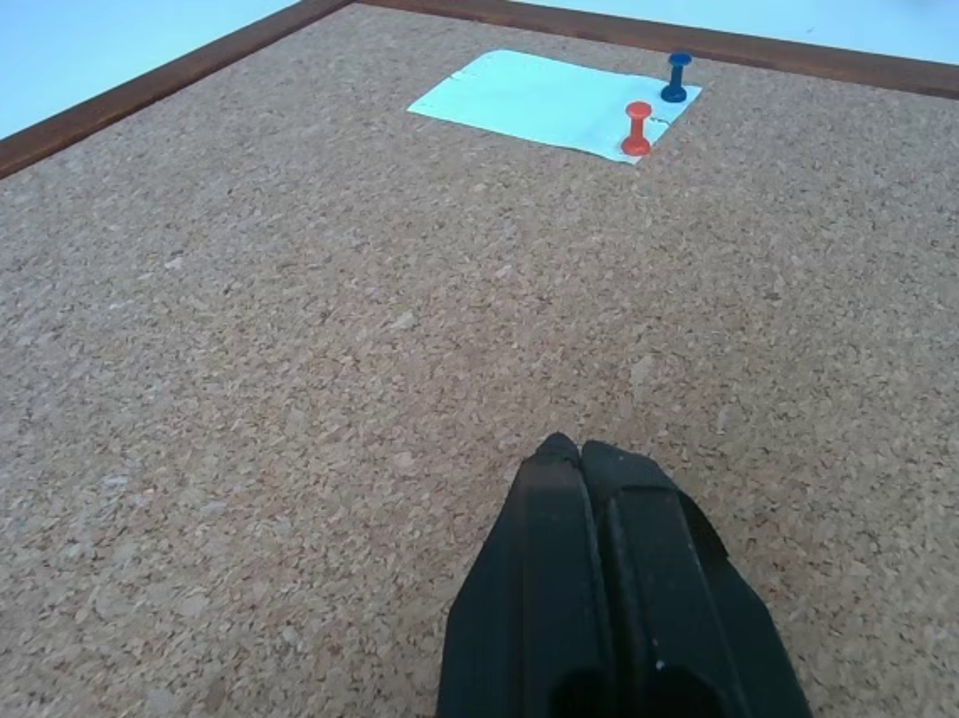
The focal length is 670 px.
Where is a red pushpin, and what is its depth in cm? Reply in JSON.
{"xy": [636, 128], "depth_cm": 17.5}
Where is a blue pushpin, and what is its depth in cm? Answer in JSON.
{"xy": [675, 76], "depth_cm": 19.4}
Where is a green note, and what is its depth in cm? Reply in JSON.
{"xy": [549, 101], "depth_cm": 19.9}
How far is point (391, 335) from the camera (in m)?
0.133
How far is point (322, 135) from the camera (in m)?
0.192
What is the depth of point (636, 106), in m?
0.174
